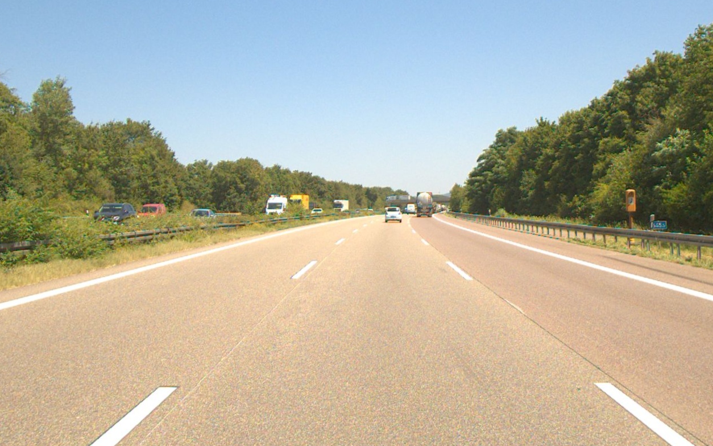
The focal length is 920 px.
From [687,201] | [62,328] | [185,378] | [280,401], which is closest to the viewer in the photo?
[280,401]

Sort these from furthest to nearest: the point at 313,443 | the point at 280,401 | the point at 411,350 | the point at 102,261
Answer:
1. the point at 102,261
2. the point at 411,350
3. the point at 280,401
4. the point at 313,443

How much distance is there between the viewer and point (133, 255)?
26.7 m

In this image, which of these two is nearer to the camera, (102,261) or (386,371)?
(386,371)

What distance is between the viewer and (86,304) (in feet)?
47.2

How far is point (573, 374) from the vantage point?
8487 millimetres

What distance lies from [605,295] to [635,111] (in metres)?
59.5

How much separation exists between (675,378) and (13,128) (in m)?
78.1

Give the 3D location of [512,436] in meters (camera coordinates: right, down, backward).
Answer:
(1.06, 1.38, -6.21)

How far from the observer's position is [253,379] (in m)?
8.20

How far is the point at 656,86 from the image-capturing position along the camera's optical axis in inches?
2697

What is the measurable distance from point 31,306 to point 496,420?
9.64 m

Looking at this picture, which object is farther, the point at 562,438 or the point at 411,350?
the point at 411,350

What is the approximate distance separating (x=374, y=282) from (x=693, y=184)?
28516mm

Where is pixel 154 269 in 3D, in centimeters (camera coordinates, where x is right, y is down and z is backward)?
(-482, 106, -2223)

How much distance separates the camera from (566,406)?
7.07 meters

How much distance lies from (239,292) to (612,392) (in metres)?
9.79

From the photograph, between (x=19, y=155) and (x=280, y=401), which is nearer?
(x=280, y=401)

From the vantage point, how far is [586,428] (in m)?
6.36

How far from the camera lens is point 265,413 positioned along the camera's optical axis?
22.5 ft

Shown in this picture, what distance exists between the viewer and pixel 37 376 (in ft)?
27.4

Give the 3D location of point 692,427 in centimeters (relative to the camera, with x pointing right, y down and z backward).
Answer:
(236, 137, -639)

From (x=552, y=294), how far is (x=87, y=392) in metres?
10.2
